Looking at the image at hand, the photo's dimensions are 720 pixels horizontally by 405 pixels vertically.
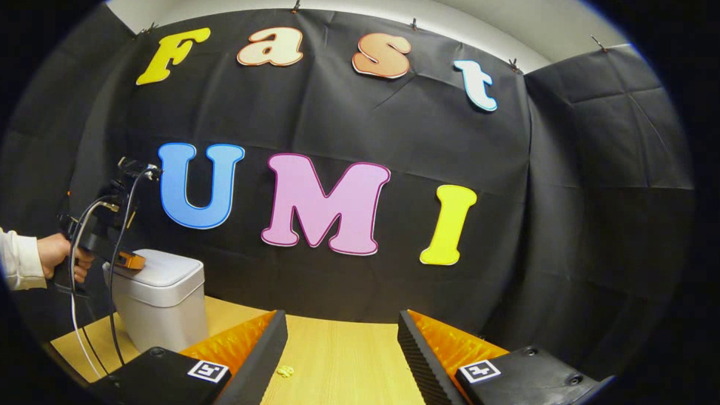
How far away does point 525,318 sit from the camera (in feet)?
2.188

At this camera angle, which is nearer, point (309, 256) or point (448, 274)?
point (309, 256)

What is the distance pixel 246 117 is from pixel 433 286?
2.844 ft

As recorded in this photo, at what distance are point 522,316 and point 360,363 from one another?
26.70 inches

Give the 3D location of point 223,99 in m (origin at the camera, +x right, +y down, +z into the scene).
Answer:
(-0.411, -0.367, 0.575)

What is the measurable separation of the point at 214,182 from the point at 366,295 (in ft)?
2.039

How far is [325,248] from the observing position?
0.673 meters

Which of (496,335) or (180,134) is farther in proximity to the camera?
(496,335)

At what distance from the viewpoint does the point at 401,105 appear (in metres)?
0.683

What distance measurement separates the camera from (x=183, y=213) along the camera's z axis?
22.87 inches

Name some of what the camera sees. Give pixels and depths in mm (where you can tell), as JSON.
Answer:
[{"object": "black cable", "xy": [81, 323]}, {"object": "light wooden table", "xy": [347, 397]}, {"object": "white desktop bin", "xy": [162, 309], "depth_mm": 268}, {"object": "small yellow crumpled paper", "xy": [286, 372], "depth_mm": 433}]

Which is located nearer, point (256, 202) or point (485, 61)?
point (256, 202)

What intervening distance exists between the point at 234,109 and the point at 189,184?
0.957ft

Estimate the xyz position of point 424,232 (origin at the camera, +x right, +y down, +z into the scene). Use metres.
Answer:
(0.203, 0.106, 0.718)

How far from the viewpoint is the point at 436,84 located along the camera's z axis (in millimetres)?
699

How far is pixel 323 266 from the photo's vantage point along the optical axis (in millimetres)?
684

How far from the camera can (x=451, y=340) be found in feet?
0.312

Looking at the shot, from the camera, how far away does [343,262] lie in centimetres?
68.9
